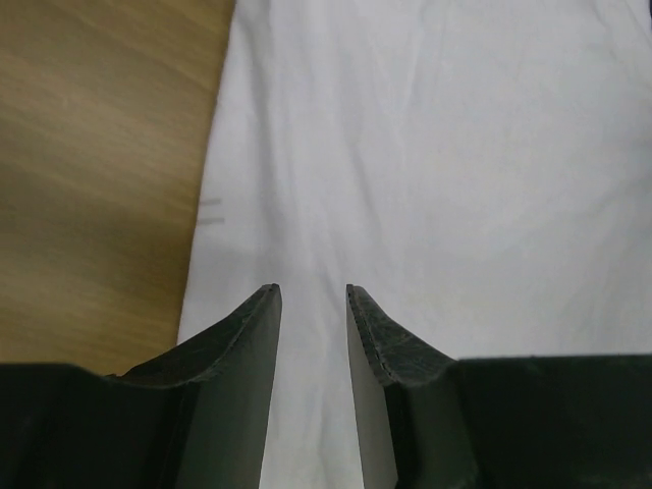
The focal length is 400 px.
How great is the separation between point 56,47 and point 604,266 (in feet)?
1.194

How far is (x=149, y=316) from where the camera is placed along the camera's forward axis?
0.191 metres

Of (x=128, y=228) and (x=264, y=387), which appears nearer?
(x=264, y=387)

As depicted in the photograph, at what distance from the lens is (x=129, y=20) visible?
0.173 meters

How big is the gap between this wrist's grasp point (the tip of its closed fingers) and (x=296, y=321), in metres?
0.073

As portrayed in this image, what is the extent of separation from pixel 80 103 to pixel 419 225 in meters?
0.181

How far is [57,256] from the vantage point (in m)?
0.174

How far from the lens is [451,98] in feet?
0.769

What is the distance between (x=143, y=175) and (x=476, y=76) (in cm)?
19.6

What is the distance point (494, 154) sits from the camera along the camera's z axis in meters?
0.251

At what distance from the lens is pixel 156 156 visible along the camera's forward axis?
0.601 feet

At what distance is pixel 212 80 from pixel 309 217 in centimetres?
8.1

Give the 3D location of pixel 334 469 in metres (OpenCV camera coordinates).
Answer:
(0.004, 0.132, 0.239)

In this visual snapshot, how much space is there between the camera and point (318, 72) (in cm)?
20.5

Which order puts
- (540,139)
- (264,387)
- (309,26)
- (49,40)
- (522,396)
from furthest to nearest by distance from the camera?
1. (540,139)
2. (309,26)
3. (49,40)
4. (264,387)
5. (522,396)

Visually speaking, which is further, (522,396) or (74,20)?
(74,20)

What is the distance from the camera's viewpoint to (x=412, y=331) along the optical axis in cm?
24.6

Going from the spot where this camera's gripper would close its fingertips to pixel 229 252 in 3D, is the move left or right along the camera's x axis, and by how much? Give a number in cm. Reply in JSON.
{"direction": "left", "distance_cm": 4.4}

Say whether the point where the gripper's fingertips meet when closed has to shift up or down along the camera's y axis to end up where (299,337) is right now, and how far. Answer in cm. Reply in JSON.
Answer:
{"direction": "down", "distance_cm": 3.2}

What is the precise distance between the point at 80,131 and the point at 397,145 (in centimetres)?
15.7

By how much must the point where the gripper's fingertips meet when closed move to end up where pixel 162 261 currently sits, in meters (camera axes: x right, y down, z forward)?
(-0.074, -0.011, 0.041)

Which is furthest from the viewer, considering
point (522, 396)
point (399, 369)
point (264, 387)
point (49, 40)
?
point (49, 40)

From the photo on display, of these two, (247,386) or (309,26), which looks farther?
(309,26)

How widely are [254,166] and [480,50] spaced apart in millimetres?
155

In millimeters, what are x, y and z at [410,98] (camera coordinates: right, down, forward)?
(46, -86, 225)

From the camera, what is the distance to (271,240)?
0.680 ft

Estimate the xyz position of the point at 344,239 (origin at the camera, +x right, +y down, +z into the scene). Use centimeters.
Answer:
(0.9, -0.6, 22.2)
